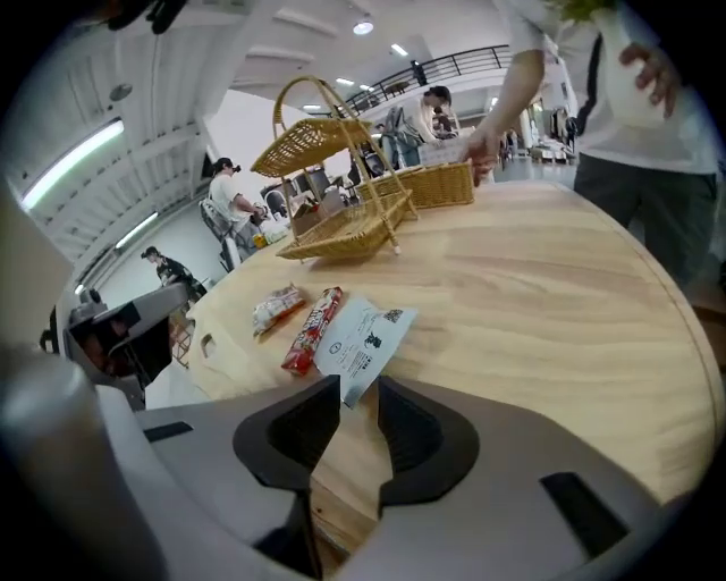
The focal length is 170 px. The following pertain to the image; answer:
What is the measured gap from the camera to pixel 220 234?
1.327m

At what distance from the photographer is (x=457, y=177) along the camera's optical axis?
0.967ft

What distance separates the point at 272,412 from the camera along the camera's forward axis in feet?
0.197

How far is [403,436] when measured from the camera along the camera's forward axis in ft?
0.234

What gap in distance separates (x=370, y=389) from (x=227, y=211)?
1.875m

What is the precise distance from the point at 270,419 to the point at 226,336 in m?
0.305

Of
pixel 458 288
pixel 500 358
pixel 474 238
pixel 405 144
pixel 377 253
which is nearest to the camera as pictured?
pixel 500 358

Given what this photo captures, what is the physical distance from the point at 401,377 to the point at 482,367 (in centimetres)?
5.7

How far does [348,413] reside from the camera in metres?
0.109

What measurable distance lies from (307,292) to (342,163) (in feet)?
15.697

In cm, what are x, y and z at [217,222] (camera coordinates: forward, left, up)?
(126.4, 132.4, 64.5)

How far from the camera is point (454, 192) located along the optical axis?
0.321m

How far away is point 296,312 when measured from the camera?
0.778 ft

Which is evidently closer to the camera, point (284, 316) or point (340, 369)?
point (340, 369)

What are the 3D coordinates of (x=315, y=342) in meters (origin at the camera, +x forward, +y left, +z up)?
(0.167, 0.044, -0.050)

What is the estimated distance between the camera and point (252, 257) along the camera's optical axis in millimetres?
867

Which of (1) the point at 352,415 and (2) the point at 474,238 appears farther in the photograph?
(2) the point at 474,238

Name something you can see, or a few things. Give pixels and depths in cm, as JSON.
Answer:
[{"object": "white packet", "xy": [365, 339], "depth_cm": 14.5}]
